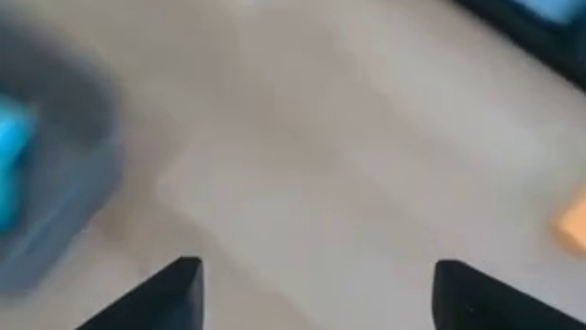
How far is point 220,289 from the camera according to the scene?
0.366 m

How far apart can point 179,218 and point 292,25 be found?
15.6 cm

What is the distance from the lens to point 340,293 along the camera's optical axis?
37.0 cm

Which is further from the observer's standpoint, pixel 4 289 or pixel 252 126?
pixel 252 126

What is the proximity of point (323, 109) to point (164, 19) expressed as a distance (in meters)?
0.128

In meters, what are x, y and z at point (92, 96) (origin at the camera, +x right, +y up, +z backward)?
(-0.133, 0.045, -0.399)

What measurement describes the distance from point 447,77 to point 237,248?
185 mm

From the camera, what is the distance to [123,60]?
1.341 feet

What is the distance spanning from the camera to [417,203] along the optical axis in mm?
391

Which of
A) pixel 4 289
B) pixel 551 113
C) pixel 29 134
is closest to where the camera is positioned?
pixel 4 289

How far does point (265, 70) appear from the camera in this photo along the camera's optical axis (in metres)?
0.414

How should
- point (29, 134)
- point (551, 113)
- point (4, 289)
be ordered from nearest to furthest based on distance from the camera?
point (4, 289) → point (29, 134) → point (551, 113)

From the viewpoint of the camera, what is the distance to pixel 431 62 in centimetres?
42.3

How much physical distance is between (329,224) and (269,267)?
4.7 cm

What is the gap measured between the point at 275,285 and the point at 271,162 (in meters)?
0.079

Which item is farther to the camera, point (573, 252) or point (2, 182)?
point (573, 252)

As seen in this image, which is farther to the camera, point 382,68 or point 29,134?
point 382,68

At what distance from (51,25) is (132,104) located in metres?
0.084

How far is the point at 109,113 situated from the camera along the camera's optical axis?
0.396m

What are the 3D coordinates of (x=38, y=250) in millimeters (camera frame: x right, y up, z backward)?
(-155, -52, -361)

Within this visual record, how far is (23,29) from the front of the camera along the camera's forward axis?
1.348 feet

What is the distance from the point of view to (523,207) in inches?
15.55

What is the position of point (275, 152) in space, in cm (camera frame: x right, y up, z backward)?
(-1.2, 0.8, -39.6)
